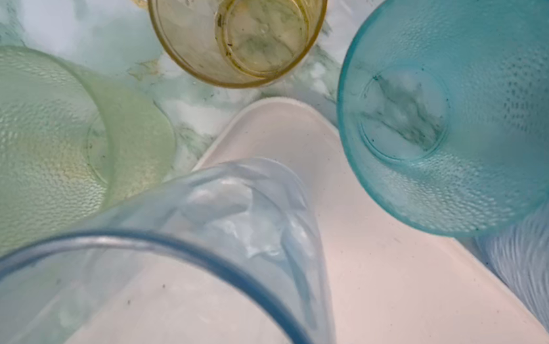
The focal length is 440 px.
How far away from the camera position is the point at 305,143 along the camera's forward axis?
0.829 feet

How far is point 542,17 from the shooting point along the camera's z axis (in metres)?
0.129

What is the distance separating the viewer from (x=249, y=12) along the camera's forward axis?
9.95 inches

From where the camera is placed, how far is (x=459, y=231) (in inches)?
5.48

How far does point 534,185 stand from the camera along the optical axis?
13.5 cm

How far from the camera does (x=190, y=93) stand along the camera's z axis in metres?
0.263

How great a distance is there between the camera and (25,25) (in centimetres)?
27.2
